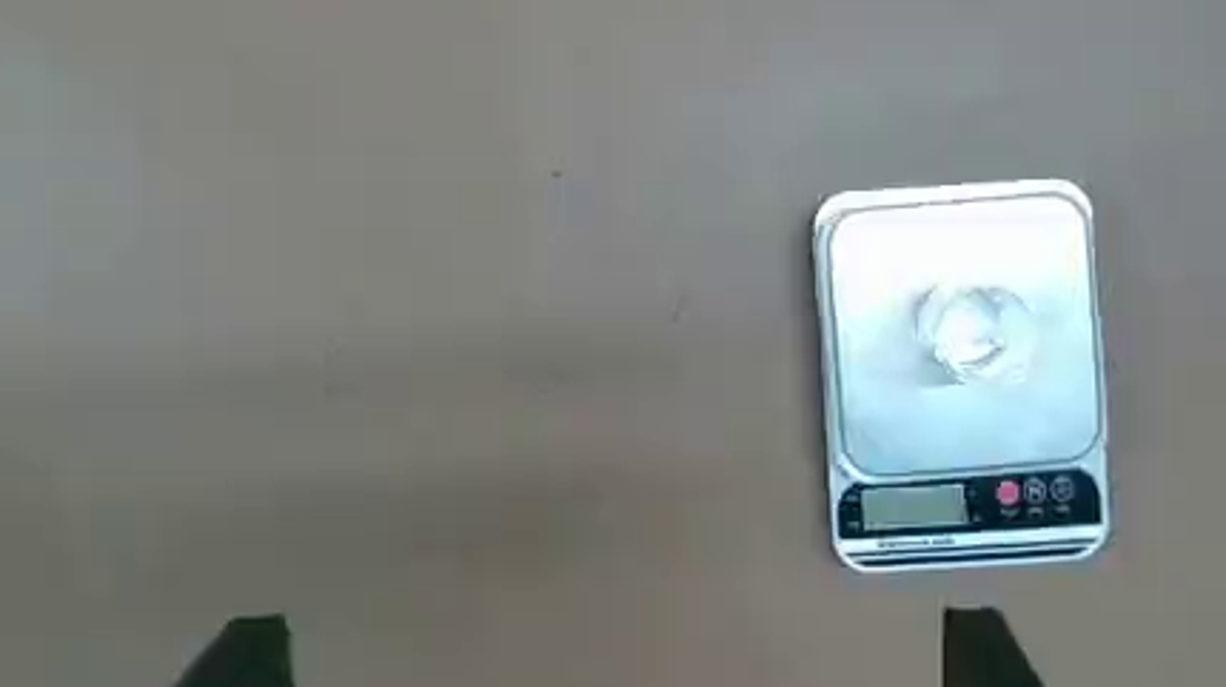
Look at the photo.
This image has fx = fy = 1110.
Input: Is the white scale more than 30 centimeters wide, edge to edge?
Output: no
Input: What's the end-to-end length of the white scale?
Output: roughly 20.1 centimeters
